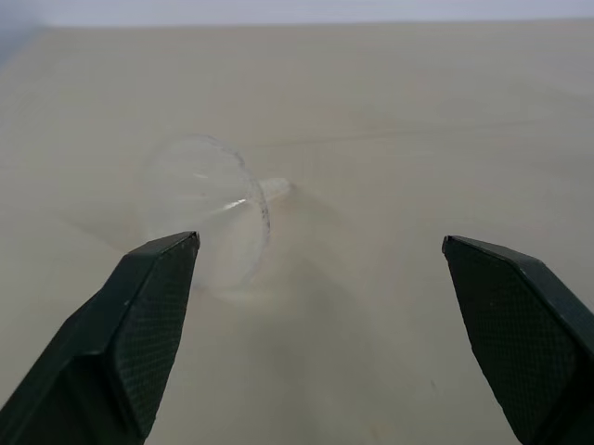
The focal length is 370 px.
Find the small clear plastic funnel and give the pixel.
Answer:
[209,209]

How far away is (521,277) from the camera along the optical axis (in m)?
0.069

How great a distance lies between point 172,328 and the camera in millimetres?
77

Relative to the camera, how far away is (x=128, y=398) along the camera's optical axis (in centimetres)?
6.1

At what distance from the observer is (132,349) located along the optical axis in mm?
61

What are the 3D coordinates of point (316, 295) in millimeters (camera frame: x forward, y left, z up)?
(165, -9, -33)

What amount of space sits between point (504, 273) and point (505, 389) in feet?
0.080

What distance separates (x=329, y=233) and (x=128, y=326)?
14.6 centimetres

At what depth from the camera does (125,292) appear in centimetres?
6.4

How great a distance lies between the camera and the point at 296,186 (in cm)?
22.6

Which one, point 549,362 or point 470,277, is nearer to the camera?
point 549,362

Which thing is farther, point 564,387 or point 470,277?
point 470,277

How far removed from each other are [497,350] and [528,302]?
0.017 m

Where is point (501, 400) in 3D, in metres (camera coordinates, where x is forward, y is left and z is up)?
(0.075, -0.043, -0.037)

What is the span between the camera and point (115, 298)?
2.49 inches

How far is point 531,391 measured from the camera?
0.066 m
